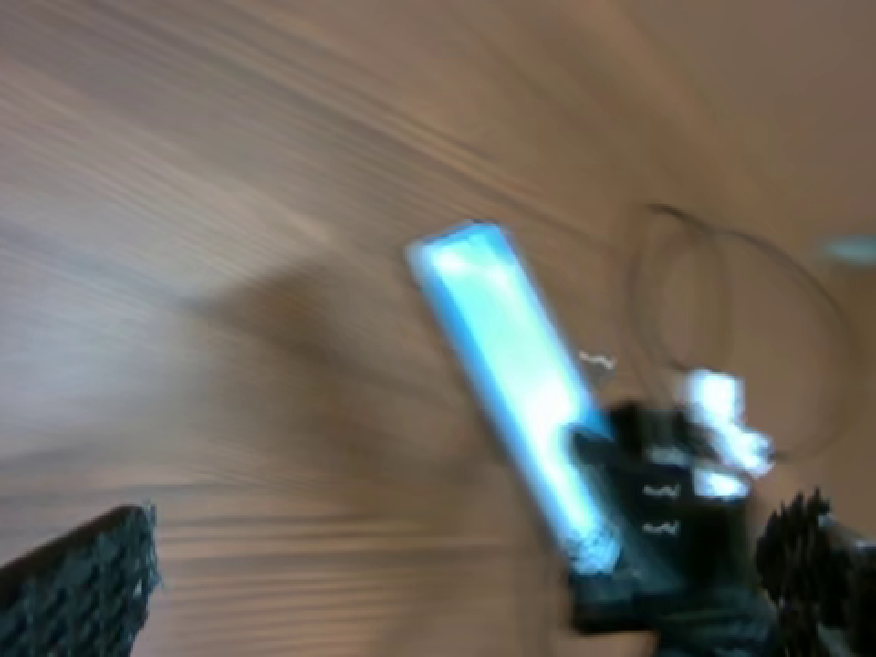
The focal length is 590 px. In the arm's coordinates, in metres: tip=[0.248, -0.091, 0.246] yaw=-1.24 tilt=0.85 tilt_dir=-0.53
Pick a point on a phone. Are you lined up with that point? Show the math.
Phone: pixel (475, 281)
Going straight down, the gripper lands at: (95, 416)
Gap right in the picture: about 0.121 m
Gap up in the picture: about 0.064 m
Picture right, in the arm's axes = (cos(yaw), sin(yaw)) = (cos(-1.24), sin(-1.24)) = (0.325, -0.946)
Picture up, in the arm's axes = (-sin(yaw), cos(yaw)) = (0.946, 0.325)
Move = gap right * picture right + gap up * picture up = 0.121 * (0.325, -0.946) + 0.064 * (0.946, 0.325) = (0.100, -0.094) m
Goal = tip + move = (0.248, -0.091) + (0.100, -0.094) = (0.348, -0.185) m
Distance to move = sqrt(0.100^2 + (-0.094)^2) = 0.137 m
Lined up (within 0.02 m)? 0.137 >= 0.02, so no
